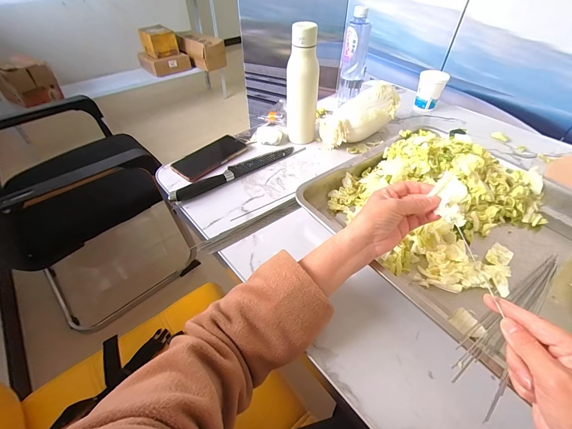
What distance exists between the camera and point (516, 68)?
860mm

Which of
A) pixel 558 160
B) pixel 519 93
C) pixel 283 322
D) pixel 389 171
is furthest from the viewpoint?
pixel 519 93

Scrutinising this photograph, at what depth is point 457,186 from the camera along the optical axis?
34.8cm

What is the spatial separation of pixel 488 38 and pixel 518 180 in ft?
2.053

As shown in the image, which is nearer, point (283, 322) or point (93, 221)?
point (283, 322)

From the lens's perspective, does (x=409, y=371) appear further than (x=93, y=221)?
No

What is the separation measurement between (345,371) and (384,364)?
49mm

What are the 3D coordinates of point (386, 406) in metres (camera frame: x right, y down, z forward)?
(0.111, 0.211, 0.310)

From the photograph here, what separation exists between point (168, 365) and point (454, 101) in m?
1.135

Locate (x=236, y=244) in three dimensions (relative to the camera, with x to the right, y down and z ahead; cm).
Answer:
(-8.3, 5.0, 47.0)

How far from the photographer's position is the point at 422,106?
784 millimetres

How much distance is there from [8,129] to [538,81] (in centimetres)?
194.6

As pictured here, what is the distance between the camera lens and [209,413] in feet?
0.786

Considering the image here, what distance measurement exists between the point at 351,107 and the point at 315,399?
25.31 inches

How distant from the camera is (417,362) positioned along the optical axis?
1.114 feet

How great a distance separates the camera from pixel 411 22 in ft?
3.054

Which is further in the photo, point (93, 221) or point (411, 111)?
point (93, 221)

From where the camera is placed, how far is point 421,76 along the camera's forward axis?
29.63 inches

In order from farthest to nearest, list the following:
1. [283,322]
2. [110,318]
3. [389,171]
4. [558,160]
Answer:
[110,318], [558,160], [389,171], [283,322]

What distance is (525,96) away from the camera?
882 millimetres

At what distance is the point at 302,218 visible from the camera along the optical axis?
52.3 centimetres

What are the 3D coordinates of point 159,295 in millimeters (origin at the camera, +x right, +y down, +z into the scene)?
(-560, 360, 1243)

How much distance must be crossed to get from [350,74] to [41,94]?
194.1 centimetres
